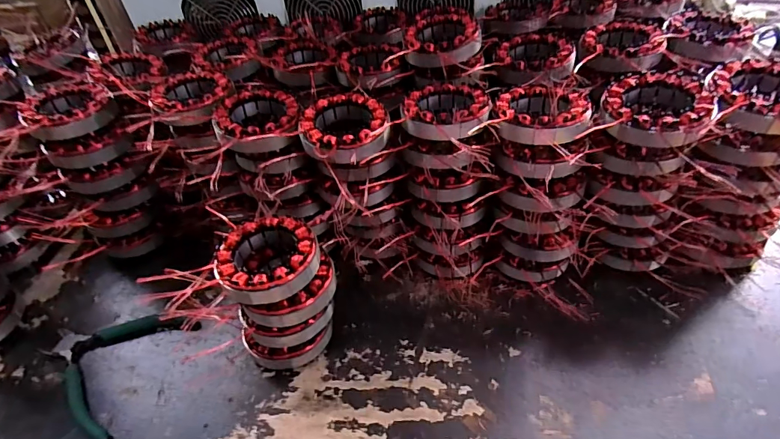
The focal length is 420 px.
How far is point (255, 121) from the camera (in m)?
0.408
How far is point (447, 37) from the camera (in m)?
0.460
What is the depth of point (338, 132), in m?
0.398
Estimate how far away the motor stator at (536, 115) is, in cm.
39.5
